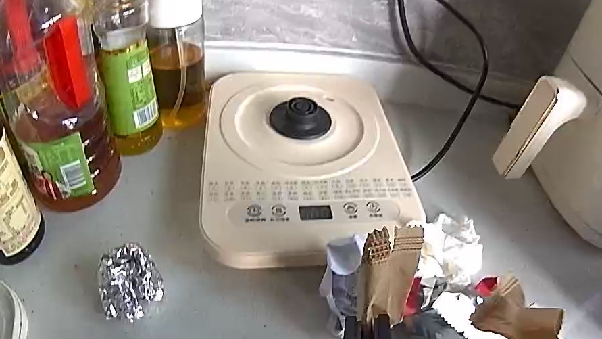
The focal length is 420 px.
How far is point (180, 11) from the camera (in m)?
0.285
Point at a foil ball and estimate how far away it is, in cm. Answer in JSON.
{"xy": [130, 279], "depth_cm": 22.7}
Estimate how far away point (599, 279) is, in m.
0.355
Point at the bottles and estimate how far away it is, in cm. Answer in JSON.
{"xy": [51, 93], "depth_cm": 21.1}
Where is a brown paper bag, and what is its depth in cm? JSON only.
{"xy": [390, 273], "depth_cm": 12.6}
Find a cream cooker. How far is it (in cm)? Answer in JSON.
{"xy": [305, 168], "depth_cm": 32.6}
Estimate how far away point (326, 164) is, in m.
0.333
